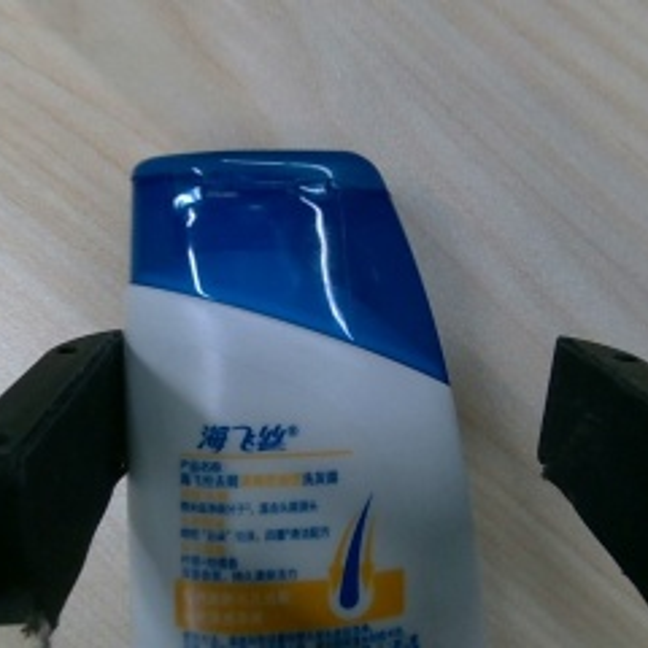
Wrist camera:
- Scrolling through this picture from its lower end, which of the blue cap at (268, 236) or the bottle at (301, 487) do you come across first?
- The bottle.
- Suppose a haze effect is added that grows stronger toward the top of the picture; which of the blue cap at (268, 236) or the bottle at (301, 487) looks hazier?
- The blue cap.
